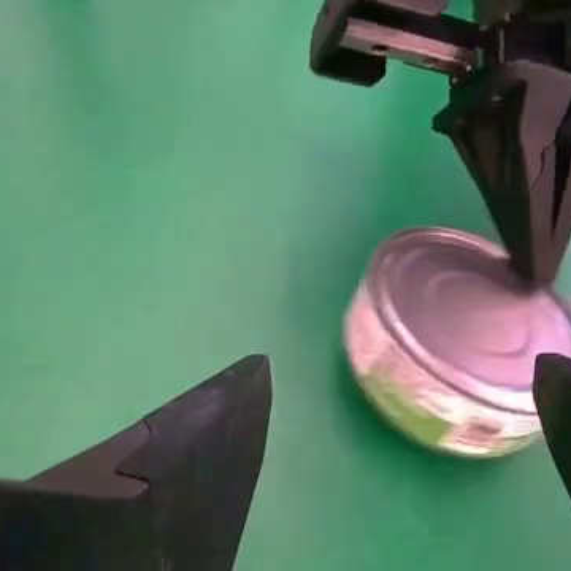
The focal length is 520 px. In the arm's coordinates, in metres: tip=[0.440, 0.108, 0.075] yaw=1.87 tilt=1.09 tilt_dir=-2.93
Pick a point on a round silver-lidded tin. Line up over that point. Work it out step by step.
Round silver-lidded tin: pixel (452, 330)
Going straight down, the gripper lands at: (349, 505)
Offset right in the image ~ 0.028 m
Offset up in the image ~ 0.048 m
Image right, in the arm's axes = (cos(yaw), sin(yaw)) = (cos(1.87), sin(1.87)) = (-0.295, 0.956)
Image up, in the arm's axes = (-sin(yaw), cos(yaw)) = (-0.956, -0.295)
Move = offset right * image right + offset up * image up = 0.028 * (-0.295, 0.956) + 0.048 * (-0.956, -0.295) = (-0.054, 0.013) m
Target = tip + move = (0.440, 0.108) + (-0.054, 0.013) = (0.386, 0.121) m
Distance to move = sqrt((-0.054)**2 + 0.013**2) = 0.056 m
Already lined up (within 0.02 m)? 0.056 >= 0.02, so no
